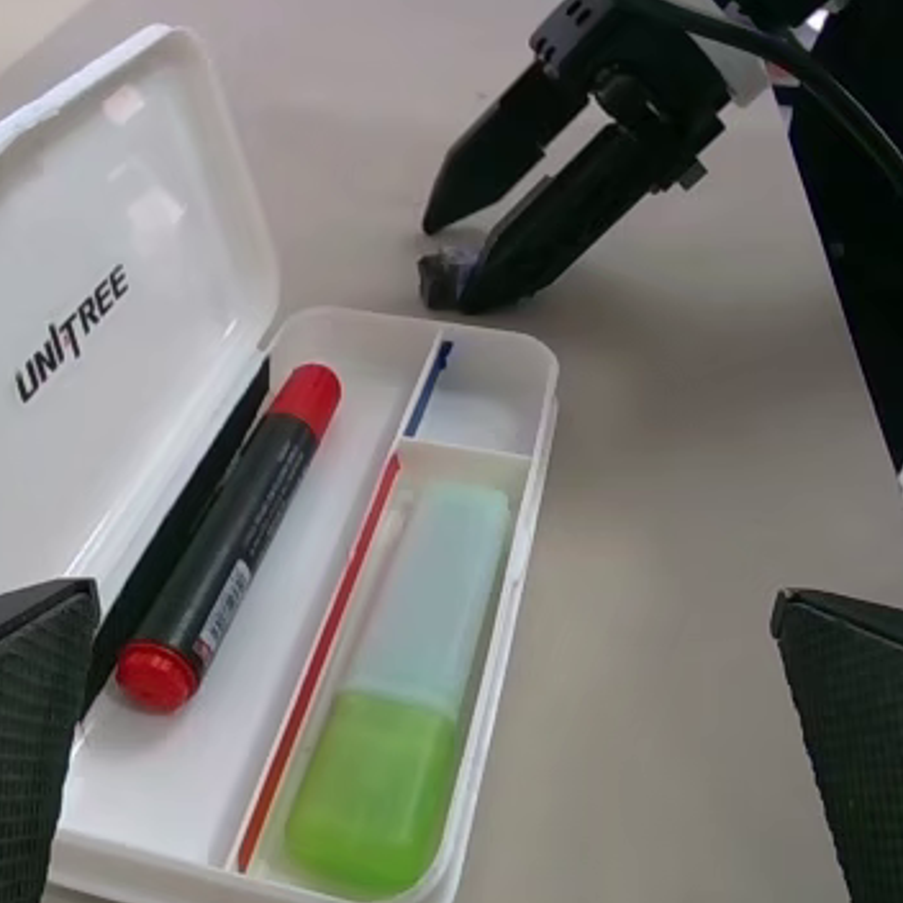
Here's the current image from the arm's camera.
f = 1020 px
need width of the red marker near (x=162, y=665)
(A) 3.7 centimeters
(B) 17.5 centimeters
(C) 1.7 centimeters
(D) 8.0 centimeters
C
